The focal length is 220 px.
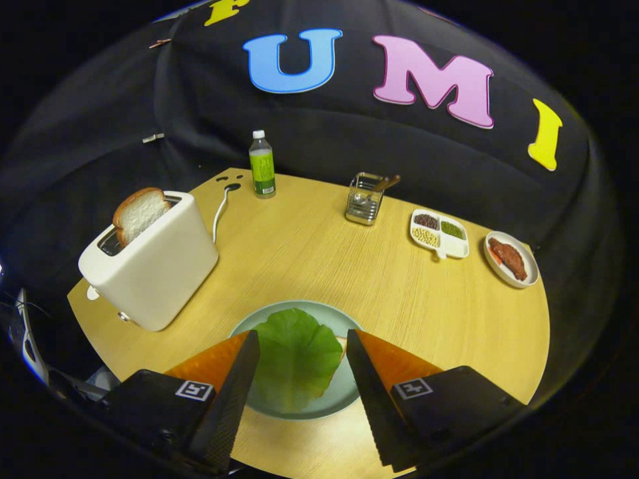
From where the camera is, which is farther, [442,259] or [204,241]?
[442,259]

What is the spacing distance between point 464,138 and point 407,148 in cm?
18.2

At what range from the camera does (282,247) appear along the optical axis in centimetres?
44.4

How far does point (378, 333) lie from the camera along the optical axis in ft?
0.98

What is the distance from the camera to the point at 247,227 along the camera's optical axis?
0.49 meters

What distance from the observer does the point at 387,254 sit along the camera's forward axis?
437 millimetres

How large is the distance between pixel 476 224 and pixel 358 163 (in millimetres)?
428

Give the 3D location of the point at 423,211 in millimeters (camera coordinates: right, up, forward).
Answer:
(285, 91, 549)

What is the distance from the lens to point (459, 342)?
0.27 m

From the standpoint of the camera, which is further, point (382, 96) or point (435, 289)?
point (382, 96)

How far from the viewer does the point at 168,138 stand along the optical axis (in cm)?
68.0

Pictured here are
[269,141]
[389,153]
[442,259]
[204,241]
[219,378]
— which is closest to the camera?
[219,378]

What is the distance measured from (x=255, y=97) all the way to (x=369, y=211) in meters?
0.56

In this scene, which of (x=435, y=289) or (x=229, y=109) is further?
(x=229, y=109)

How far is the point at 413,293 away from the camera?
35.9cm

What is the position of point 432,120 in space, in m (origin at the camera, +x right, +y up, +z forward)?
(0.312, 0.370, 0.446)

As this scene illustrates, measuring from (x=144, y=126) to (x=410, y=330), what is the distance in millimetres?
1179

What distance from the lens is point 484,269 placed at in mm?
406

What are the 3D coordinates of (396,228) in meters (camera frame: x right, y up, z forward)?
(0.187, 0.032, 0.507)

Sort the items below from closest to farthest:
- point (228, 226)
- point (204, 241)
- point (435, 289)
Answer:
point (204, 241), point (435, 289), point (228, 226)

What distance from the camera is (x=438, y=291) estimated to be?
1.183 ft

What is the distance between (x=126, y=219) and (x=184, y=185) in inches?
31.10

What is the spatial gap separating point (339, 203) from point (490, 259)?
1.419ft
